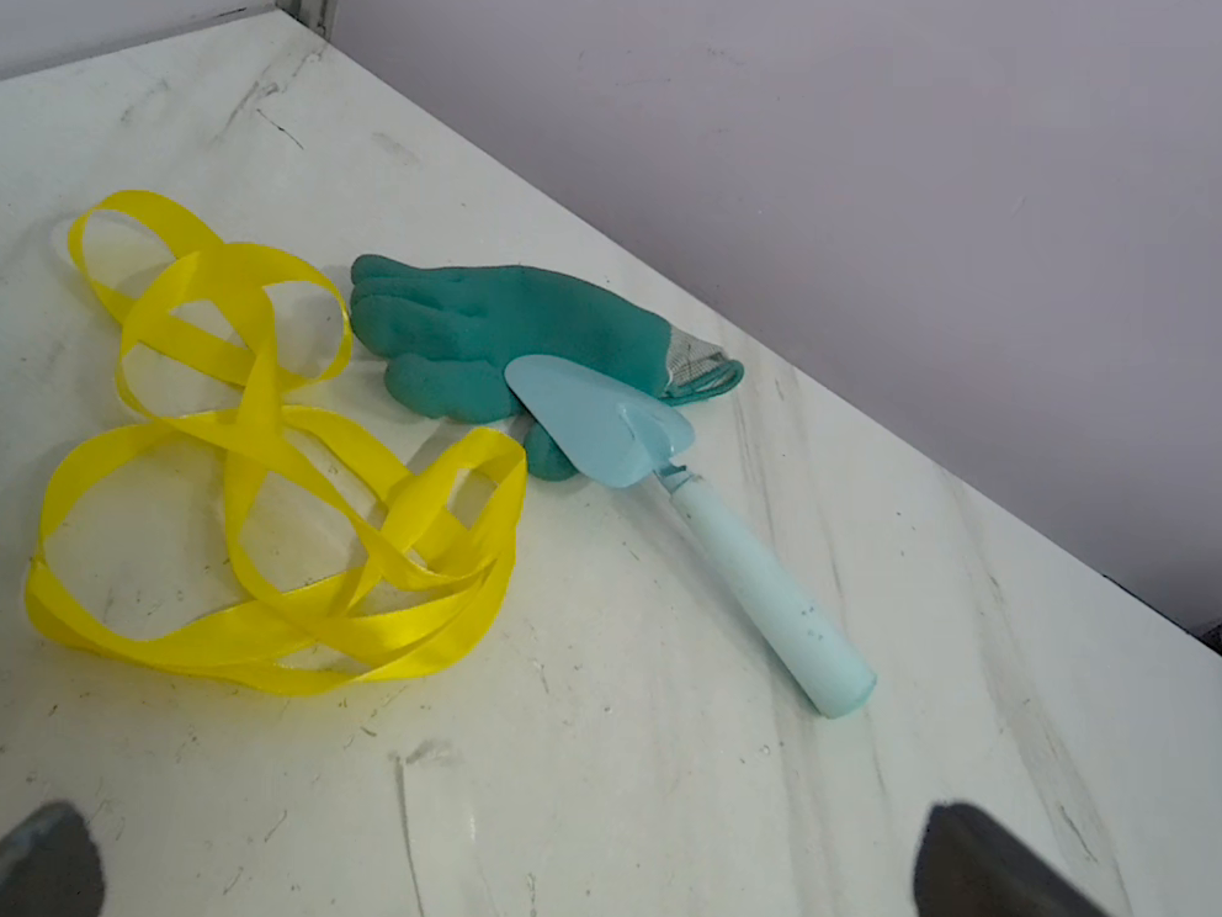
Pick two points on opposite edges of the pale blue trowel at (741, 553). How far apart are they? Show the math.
True size: about 19.3 cm
Endpoints: (542, 355), (873, 684)
Apparent size = sqrt((873 - 542)^2 + (684 - 355)^2) = 467 px
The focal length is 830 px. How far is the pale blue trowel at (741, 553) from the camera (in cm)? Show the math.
Distance from the camera = focal length * true size / apparent size = 830 * 19.3 / 467 = 34.3 cm
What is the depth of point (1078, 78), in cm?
43.1
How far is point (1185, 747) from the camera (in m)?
0.399
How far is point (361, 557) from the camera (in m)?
0.303
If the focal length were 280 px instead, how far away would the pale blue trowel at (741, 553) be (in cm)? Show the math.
Distance from the camera = focal length * true size / apparent size = 280 * 19.3 / 467 = 11.6 cm
